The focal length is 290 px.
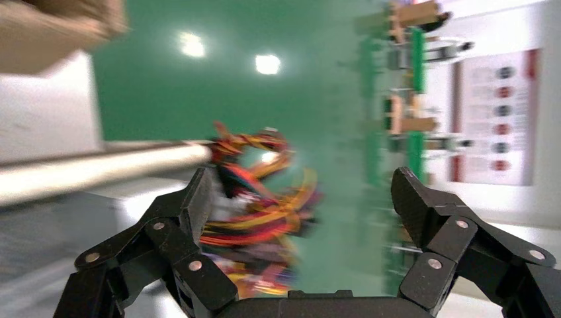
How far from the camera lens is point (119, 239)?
96mm

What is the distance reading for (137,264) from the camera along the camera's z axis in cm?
9.5

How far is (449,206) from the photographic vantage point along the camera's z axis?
113mm

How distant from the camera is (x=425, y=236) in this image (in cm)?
11.7

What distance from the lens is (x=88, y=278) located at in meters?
0.080

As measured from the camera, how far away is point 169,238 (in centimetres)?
9.3

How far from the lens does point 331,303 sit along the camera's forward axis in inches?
2.76

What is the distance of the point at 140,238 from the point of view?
10.0 cm
